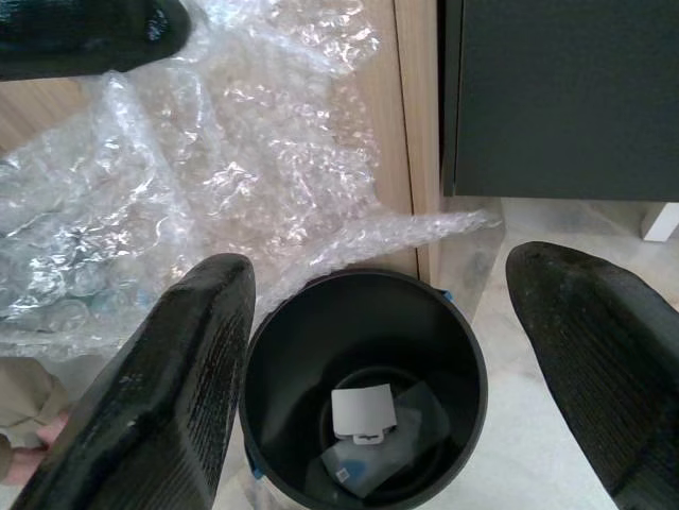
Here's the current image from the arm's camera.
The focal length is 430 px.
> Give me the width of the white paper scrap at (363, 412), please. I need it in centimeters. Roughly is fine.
Approx. 10 cm.
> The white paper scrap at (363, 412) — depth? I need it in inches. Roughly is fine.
Approx. 27 in.
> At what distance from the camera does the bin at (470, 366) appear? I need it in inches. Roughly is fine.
Approx. 19 in.
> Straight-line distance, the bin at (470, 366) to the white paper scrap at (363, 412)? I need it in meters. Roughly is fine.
Approx. 0.27 m.
